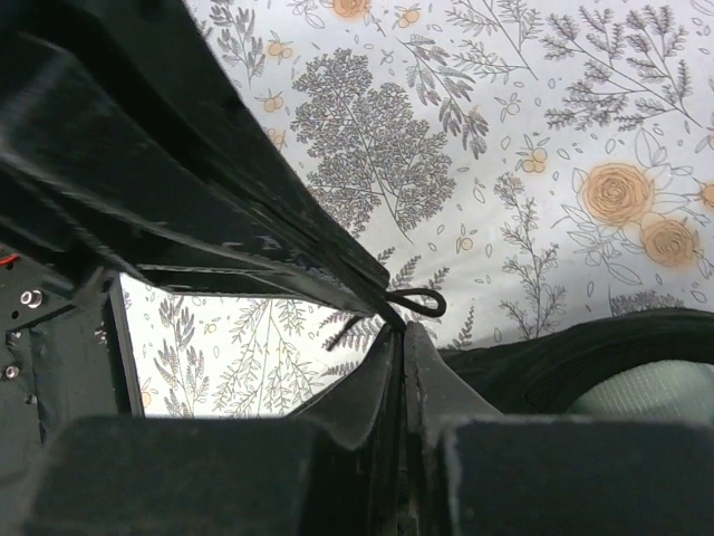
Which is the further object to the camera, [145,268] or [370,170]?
[370,170]

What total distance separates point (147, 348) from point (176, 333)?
24 millimetres

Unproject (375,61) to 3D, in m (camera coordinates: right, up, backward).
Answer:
(0.014, 0.146, -0.344)

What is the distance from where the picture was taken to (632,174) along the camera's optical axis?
27.1 centimetres

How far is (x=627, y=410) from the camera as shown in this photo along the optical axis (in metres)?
0.200

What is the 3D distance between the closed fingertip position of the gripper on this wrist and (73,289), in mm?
104

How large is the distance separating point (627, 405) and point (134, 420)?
8.59 inches

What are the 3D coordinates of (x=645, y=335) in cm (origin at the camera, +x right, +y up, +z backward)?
(11.1, -2.6, -17.5)

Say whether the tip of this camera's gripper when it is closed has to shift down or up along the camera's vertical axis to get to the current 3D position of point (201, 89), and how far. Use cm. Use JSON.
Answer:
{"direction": "up", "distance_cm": 6.3}

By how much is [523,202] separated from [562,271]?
1.92 inches

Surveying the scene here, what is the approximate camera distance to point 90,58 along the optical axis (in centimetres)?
10.6

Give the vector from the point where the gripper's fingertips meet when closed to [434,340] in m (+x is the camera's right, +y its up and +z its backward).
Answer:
(0.032, -0.023, -0.138)

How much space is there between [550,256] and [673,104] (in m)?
0.119

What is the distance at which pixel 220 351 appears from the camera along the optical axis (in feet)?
1.083

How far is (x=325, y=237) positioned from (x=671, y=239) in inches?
8.43

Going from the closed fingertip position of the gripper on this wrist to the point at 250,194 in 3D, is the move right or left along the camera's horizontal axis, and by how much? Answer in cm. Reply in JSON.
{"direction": "left", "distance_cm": 4.4}

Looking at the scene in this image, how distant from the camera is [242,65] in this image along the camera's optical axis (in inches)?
15.01

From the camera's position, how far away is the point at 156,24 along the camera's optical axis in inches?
4.25

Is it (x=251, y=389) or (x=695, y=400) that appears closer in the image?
(x=695, y=400)

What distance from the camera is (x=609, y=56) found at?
0.955ft

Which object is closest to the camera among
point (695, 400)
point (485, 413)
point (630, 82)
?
point (485, 413)

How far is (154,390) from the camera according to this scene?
1.113 ft

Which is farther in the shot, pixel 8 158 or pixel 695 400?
pixel 695 400

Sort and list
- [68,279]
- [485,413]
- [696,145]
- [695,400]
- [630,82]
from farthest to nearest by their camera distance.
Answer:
[630,82] → [696,145] → [695,400] → [68,279] → [485,413]

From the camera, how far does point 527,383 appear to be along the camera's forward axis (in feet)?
0.597

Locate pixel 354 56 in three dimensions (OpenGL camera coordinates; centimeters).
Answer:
(-0.1, 15.3, -35.1)
